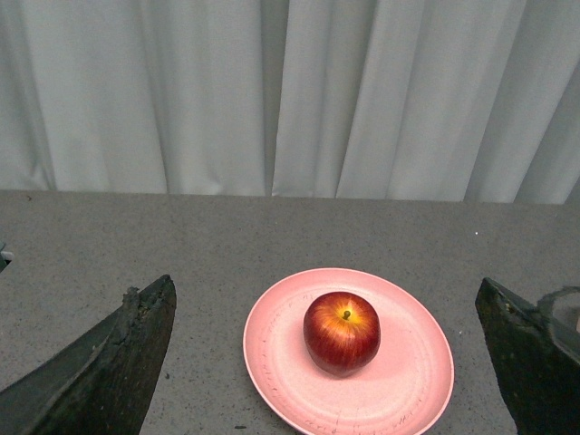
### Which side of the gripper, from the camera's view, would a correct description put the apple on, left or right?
right

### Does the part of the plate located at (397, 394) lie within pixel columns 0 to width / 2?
no

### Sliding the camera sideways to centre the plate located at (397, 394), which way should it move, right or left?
right

